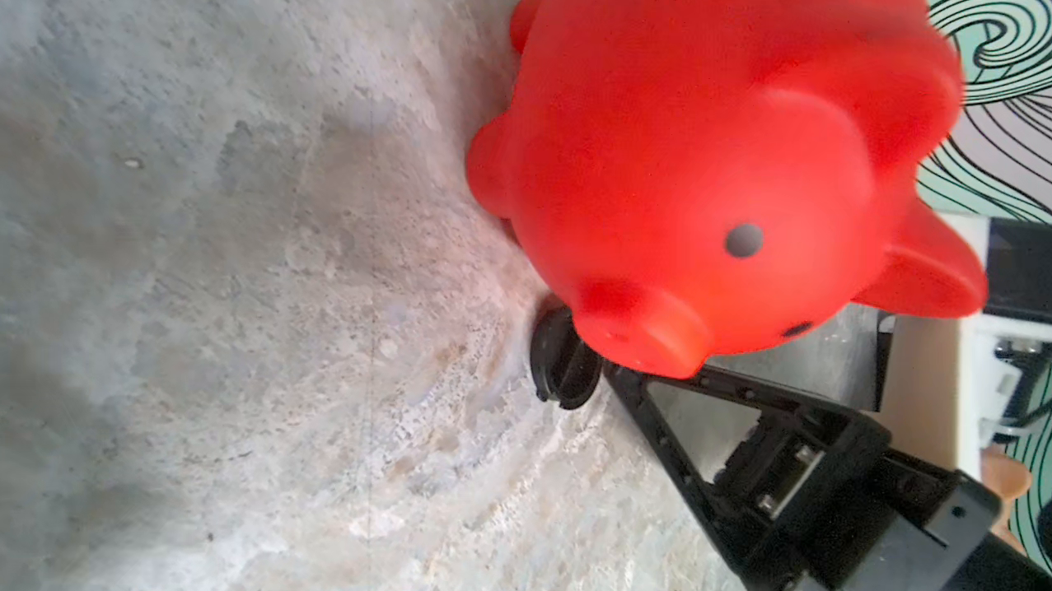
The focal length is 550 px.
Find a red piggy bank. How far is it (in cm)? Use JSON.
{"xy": [707, 144], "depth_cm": 10.8}
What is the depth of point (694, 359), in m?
0.134
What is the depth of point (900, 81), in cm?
9.1
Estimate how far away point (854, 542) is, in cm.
17.0
